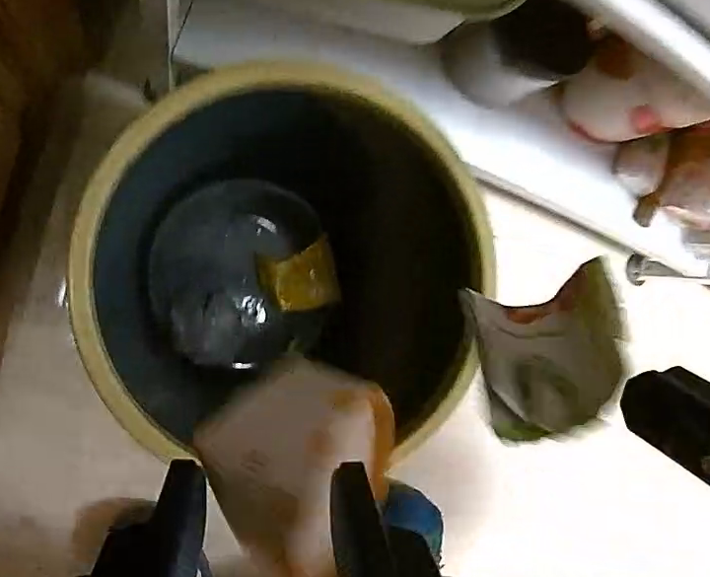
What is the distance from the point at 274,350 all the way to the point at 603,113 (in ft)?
1.11

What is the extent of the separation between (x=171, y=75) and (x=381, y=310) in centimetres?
25.0

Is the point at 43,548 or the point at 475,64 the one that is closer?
the point at 475,64

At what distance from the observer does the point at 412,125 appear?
316mm

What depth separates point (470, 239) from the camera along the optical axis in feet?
1.11

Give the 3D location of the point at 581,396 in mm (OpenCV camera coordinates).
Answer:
(70, 32, 177)

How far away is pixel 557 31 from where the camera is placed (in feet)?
1.27

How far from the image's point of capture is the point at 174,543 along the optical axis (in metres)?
0.09

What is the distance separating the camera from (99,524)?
0.53m

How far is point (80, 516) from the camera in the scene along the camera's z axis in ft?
1.72

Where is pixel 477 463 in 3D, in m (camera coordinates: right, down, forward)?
(0.131, 0.179, 0.610)

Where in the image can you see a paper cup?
(289, 456)

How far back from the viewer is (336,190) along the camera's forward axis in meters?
0.46

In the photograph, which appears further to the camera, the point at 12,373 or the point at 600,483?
the point at 600,483

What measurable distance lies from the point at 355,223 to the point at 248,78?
0.19 meters

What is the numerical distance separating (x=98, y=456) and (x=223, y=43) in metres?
0.39

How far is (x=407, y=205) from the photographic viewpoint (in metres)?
0.40

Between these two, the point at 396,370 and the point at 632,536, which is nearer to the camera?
the point at 396,370
